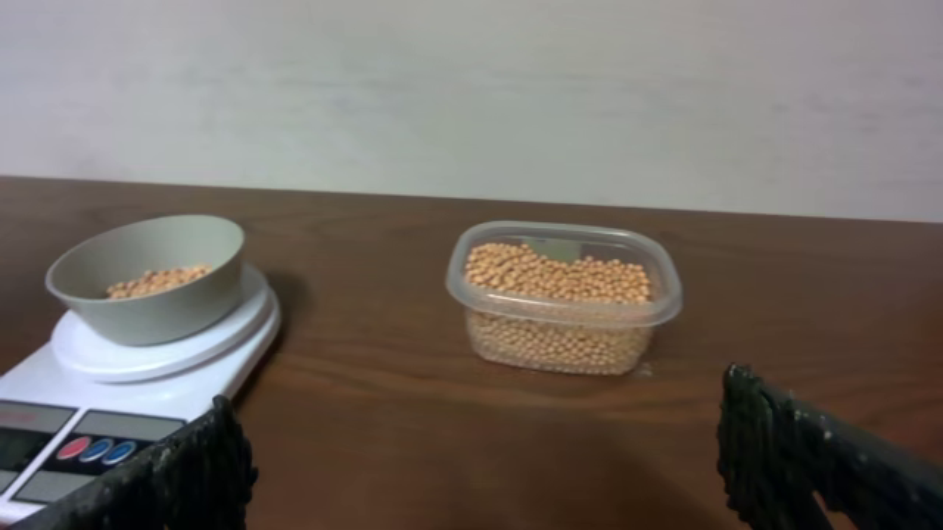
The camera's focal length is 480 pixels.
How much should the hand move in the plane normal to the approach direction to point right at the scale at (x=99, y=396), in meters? You'd move 0.23 m left and 0.13 m down.
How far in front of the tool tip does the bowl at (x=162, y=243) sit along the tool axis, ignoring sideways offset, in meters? About 0.28 m.
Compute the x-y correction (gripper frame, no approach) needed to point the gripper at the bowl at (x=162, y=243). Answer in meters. The gripper should go 0.25 m left and 0.07 m down.
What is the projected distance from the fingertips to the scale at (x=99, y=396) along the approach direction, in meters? That'd be 0.16 m.
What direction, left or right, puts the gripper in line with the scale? I'm going with left.
